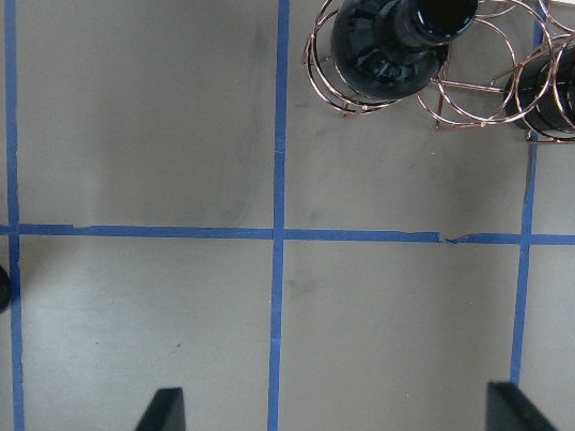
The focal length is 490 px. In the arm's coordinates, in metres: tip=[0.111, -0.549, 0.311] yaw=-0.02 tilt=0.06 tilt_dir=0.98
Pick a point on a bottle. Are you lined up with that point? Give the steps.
Bottle: at (393, 28)
Spot straight below the gripper: (299, 260)
Gap right in the picture: about 0.041 m
Gap up in the picture: about 0.146 m
Picture right, in the arm's axes = (cos(yaw), sin(yaw)) = (cos(-0.02), sin(-0.02)) = (1.000, -0.020)
Picture up, in the arm's axes = (-sin(yaw), cos(yaw)) = (0.020, 1.000)
Move = gap right * picture right + gap up * picture up = 0.041 * (1.000, -0.020) + 0.146 * (0.020, 1.000) = (0.044, 0.145) m
New position = tip + move = (0.111, -0.549) + (0.044, 0.145) = (0.155, -0.404) m
Distance to move = sqrt(0.044^2 + 0.145^2) = 0.152 m
Lined up (within 0.02 m)? 0.152 >= 0.02, so no
